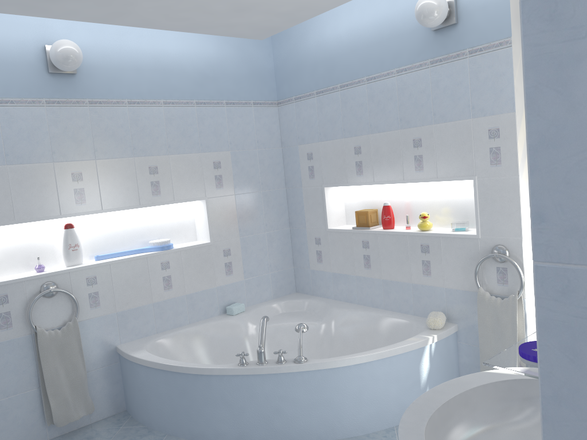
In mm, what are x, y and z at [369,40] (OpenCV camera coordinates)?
(497, -1173, 3329)

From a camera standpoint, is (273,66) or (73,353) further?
(273,66)

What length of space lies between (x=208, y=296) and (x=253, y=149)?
46.7 inches

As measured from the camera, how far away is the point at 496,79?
271 centimetres

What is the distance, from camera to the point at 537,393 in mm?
1417

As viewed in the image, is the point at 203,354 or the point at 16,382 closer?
the point at 16,382

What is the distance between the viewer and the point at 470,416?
1386 mm

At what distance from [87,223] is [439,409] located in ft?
9.06

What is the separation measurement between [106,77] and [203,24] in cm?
74

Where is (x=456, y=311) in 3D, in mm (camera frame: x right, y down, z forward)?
(994, 557, 3098)

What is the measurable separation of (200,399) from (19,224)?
1.56 meters

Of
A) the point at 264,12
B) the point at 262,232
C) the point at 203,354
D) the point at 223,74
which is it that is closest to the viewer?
the point at 264,12

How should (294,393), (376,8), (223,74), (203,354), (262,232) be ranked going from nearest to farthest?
(294,393) < (376,8) < (203,354) < (223,74) < (262,232)

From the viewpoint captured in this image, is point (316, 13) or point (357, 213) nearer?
point (316, 13)

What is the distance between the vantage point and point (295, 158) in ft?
13.3

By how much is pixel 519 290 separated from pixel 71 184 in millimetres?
2698

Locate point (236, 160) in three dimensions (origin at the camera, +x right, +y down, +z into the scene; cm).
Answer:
(-44, -46, 390)

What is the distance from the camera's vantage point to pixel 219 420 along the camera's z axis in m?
2.82

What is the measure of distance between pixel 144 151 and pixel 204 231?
749 millimetres

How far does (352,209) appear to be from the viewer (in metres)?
3.93

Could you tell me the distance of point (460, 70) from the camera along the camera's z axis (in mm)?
2859

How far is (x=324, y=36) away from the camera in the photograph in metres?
3.64

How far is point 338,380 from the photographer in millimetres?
2742
